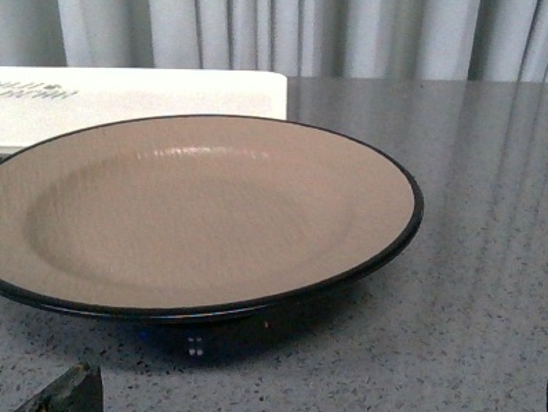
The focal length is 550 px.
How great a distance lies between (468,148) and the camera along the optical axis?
490 millimetres

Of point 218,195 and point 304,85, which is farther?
point 304,85

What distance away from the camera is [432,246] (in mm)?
326

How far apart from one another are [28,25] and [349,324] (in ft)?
2.154

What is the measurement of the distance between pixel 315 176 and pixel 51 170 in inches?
5.84

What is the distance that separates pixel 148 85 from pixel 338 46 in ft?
0.822

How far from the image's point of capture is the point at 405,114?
22.98 inches

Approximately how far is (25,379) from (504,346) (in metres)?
0.207

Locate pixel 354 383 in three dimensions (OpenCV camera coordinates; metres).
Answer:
(0.033, 0.072, 0.219)

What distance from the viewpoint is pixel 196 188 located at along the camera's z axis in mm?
335

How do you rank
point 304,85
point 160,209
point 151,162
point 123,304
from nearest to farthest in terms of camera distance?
1. point 123,304
2. point 160,209
3. point 151,162
4. point 304,85

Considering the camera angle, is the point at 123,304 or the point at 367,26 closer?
the point at 123,304

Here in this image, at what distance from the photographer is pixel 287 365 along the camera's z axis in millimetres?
228

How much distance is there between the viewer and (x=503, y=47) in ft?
2.325

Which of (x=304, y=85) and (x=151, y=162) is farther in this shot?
(x=304, y=85)

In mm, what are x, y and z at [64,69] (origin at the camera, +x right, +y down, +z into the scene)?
(-257, -166, 685)

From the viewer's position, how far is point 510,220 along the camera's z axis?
36.0 centimetres

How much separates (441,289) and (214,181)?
5.84 inches

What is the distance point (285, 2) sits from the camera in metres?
0.681

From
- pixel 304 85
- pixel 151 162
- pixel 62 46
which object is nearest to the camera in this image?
pixel 151 162

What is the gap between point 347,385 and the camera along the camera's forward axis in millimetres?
218

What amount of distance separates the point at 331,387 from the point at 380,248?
0.198 ft

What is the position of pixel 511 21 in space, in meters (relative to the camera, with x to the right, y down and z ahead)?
(0.289, -0.224, 0.692)
